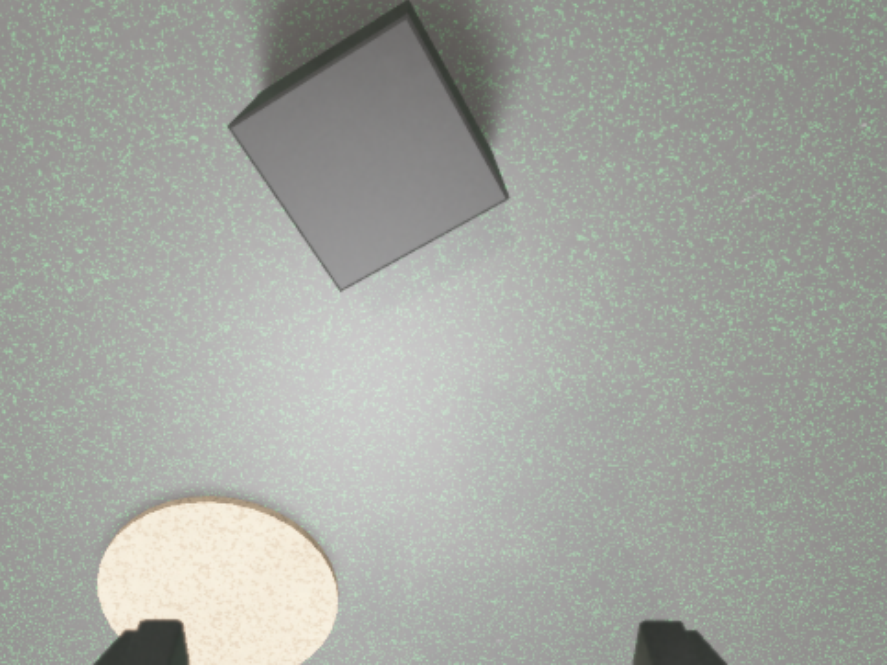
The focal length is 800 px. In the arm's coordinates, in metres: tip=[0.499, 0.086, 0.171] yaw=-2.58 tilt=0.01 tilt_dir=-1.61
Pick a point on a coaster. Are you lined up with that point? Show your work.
Coaster: at (223, 581)
Where the gripper would land: (411, 232)
Error right in the image ≈ -0.079 m
Error up in the image ≈ -0.154 m
Image right, in the arm's axes = (cos(yaw), sin(yaw)) = (cos(-2.58), sin(-2.58)) = (-0.846, -0.533)
Image up, in the arm's axes = (-sin(yaw), cos(yaw)) = (0.533, -0.846)
Move = error right × image right + error up × image up = -0.079 × (-0.846, -0.533) + (-0.154) × (0.533, -0.846) = (-0.015, 0.172) m
Target = tip + move = (0.499, 0.086) + (-0.015, 0.172) = (0.484, 0.258) m
Length of the move = √((-0.015)² + 0.172²) = 0.173 m
Lined up (within 0.02 m)? 0.173 ≥ 0.02, so no
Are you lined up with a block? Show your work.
Block: at (371, 149)
Where the gripper would land: (411, 232)
Error right in the image ≈ -0.010 m
Error up in the image ≈ 0.042 m
Image right, in the arm's axes = (cos(yaw), sin(yaw)) = (cos(-2.58), sin(-2.58)) = (-0.846, -0.533)
Image up, in the arm's axes = (-sin(yaw), cos(yaw)) = (0.533, -0.846)
Move = error right × image right + error up × image up = -0.010 × (-0.846, -0.533) + 0.042 × (0.533, -0.846) = (0.031, -0.030) m
Target = tip + move = (0.499, 0.086) + (0.031, -0.030) = (0.530, 0.056) m
Length of the move = √(0.031² + (-0.030)²) = 0.043 m
Lined up (within 0.02 m)? 0.043 ≥ 0.02, so no
